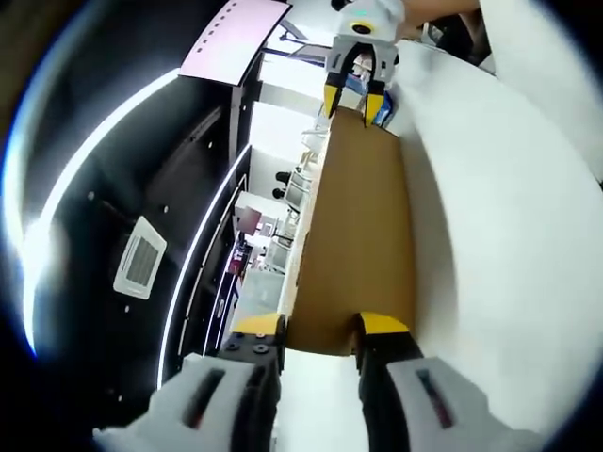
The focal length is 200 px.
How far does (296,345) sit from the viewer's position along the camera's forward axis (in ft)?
0.356

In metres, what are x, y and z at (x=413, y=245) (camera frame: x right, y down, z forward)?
(0.096, 0.017, 0.181)

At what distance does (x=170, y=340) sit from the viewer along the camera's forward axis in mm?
3119

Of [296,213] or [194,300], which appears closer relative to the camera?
[296,213]

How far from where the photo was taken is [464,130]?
0.456ft

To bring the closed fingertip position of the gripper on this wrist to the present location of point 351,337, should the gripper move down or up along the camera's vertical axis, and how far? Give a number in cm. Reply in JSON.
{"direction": "down", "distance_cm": 2.7}

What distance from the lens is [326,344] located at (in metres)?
0.116

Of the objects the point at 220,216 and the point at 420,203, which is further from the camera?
the point at 220,216

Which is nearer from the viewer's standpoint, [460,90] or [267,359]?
[267,359]

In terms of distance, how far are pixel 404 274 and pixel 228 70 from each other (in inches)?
39.78

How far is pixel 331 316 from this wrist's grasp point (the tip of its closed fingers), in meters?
0.016

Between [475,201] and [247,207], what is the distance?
4.104m

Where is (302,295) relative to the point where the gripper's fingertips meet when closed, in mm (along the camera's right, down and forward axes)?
(-6, -7, 1)

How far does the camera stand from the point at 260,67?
11.112 feet

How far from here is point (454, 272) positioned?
125 mm

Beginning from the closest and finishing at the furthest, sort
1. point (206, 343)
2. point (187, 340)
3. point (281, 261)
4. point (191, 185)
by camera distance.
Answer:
point (281, 261)
point (191, 185)
point (187, 340)
point (206, 343)

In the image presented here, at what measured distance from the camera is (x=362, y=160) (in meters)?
0.205

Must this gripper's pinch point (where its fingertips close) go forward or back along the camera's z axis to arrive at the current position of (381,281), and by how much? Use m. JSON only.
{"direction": "forward", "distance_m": 0.025}

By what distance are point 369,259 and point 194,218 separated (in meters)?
4.443

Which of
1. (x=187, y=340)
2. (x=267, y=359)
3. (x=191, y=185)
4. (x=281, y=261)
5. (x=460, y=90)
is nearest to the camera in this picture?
(x=267, y=359)

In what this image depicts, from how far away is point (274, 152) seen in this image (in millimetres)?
5237

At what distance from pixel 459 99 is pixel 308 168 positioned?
433.7cm

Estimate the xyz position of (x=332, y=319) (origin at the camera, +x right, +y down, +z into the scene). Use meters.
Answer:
(0.011, 0.062, 0.125)

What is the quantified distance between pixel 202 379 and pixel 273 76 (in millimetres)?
5175

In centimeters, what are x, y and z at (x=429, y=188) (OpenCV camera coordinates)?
(12.0, -4.2, 18.4)

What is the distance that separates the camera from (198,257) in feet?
14.331

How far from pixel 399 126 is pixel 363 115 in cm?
8.1
